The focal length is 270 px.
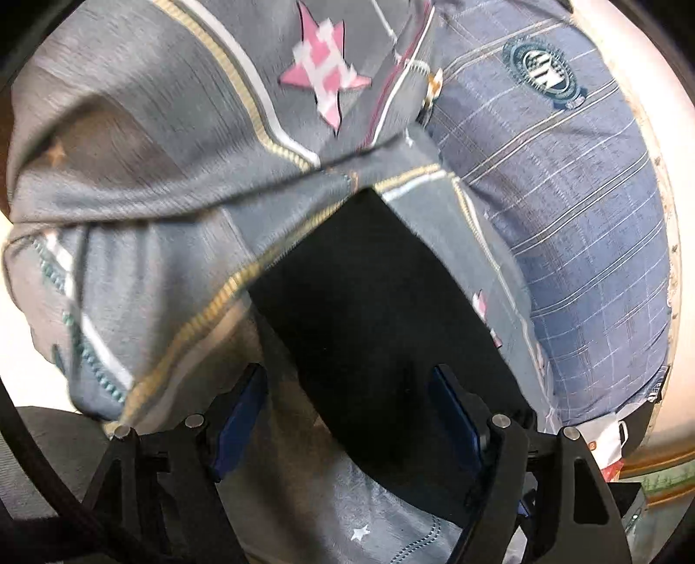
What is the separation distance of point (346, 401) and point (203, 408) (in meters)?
0.071

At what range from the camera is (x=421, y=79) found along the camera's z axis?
21.9cm

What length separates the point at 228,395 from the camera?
83 mm

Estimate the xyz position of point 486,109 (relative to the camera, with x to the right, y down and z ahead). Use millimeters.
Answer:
(221, -297, 300)

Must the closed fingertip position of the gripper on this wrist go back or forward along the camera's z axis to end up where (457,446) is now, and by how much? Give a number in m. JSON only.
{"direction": "back", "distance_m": 0.054}

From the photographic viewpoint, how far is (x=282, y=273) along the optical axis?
0.137 m

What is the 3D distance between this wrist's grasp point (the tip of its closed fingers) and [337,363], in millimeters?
5

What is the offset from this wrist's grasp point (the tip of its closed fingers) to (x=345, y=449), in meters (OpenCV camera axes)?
(0.000, 0.051, 0.003)

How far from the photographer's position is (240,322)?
0.122 metres

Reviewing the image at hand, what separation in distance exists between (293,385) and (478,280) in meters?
0.234

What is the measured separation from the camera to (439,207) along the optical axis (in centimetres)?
26.9

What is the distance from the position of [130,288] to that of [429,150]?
0.368 metres

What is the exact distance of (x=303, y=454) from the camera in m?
0.119

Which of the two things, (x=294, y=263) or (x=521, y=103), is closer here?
(x=294, y=263)

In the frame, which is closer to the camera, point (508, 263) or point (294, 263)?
point (294, 263)

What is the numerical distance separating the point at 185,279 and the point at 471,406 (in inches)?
5.16

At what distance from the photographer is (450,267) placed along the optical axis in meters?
0.241

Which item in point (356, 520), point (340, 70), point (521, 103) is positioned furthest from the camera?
point (521, 103)

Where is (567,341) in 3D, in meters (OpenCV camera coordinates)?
(0.497, 0.098, 0.443)

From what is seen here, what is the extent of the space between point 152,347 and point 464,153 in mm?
463

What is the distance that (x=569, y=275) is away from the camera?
14.97 inches

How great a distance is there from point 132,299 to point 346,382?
4.40 inches

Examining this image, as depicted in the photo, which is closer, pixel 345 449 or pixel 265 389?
pixel 265 389

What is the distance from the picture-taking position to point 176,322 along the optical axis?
0.102 meters

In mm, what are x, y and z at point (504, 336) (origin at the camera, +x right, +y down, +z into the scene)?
(191, 46, 281)

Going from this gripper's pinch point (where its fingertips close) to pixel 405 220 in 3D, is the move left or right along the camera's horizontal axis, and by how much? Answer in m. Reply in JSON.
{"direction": "right", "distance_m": 0.051}

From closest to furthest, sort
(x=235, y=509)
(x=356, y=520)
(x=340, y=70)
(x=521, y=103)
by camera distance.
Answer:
(x=235, y=509) → (x=356, y=520) → (x=340, y=70) → (x=521, y=103)
